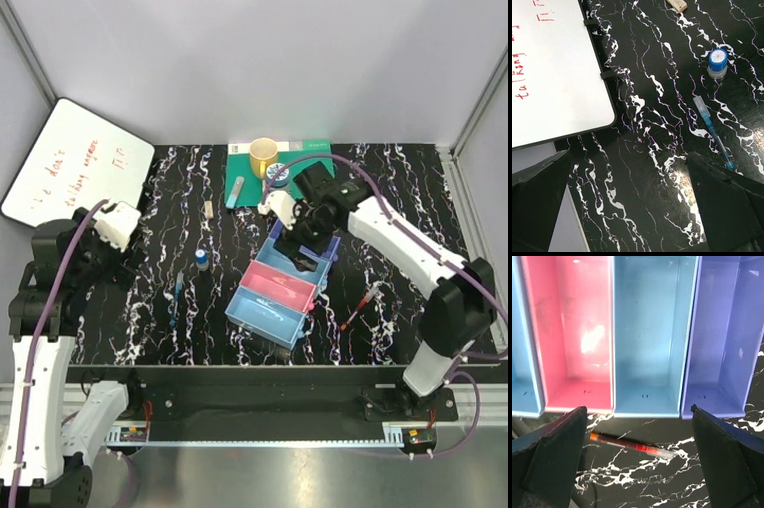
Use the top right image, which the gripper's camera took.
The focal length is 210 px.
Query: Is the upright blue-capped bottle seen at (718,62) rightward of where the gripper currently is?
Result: Yes
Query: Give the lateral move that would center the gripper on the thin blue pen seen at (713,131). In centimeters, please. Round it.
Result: Right: 15 cm
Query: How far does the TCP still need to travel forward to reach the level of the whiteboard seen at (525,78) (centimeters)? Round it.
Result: About 25 cm
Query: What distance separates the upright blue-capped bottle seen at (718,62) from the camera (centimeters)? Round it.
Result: About 32 cm
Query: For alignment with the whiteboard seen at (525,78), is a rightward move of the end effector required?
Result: No
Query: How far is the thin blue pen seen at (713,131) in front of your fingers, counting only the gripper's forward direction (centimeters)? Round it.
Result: About 15 cm
